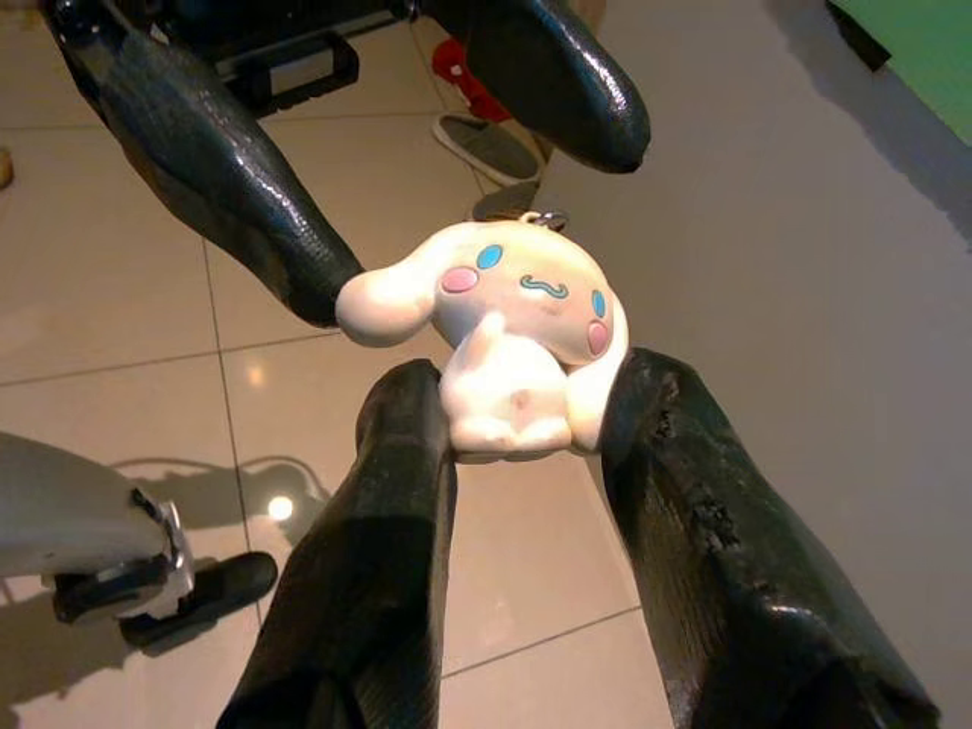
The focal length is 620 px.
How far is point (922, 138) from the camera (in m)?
0.437
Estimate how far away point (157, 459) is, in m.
0.845
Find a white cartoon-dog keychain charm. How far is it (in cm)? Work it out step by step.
Position in the image: (511, 327)
Edges: (420, 244), (599, 433)
Size in pixels = √((599 − 420)² + (433 − 244)²) = 260 px
Physical size ≈ 4.0 cm
Distance from the camera = focal length × physical size / size in pixels = 620 × 4.0 / 260 = 9.5 cm
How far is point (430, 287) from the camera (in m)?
0.095
